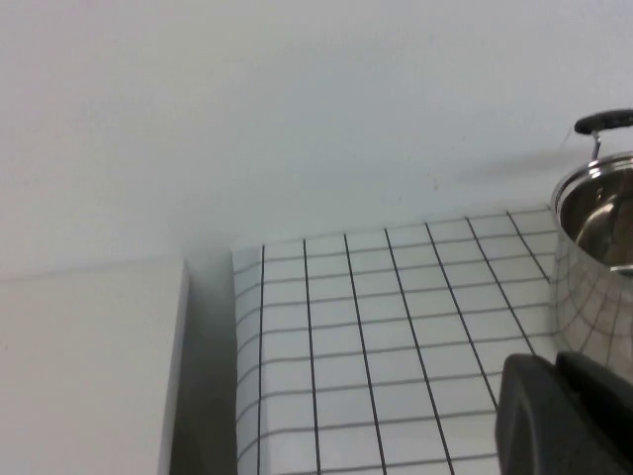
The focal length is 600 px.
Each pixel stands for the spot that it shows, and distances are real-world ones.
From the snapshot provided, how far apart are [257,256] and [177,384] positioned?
0.176 meters

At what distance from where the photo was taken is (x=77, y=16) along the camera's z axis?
21.02 inches

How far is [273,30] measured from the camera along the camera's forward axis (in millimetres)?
560

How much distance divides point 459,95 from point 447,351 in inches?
10.56

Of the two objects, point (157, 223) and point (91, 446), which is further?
point (157, 223)

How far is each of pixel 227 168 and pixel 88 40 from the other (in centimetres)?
17.8

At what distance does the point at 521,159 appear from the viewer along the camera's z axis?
67.3 cm

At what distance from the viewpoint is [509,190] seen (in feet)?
2.276

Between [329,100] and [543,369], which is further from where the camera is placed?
[329,100]

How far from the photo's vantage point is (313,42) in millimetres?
572

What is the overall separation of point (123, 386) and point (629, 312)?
1.376ft

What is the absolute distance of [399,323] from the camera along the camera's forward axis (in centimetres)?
56.7

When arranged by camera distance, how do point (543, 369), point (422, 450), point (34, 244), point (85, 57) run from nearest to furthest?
point (543, 369)
point (422, 450)
point (85, 57)
point (34, 244)

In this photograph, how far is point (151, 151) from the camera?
0.615 metres

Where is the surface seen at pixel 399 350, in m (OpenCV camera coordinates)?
(0.078, 0.095, 0.537)

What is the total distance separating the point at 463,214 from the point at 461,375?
251 mm

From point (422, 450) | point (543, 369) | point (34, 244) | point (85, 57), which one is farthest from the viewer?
point (34, 244)

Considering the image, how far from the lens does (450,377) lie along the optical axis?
50.6 cm

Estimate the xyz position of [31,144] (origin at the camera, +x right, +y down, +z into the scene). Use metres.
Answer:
(-0.279, -0.100, 0.597)

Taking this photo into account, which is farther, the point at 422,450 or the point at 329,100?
the point at 329,100

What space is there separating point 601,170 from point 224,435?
61.4 cm

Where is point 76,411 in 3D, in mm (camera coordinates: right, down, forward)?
(-205, 144, 523)

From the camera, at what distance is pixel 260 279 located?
0.645m
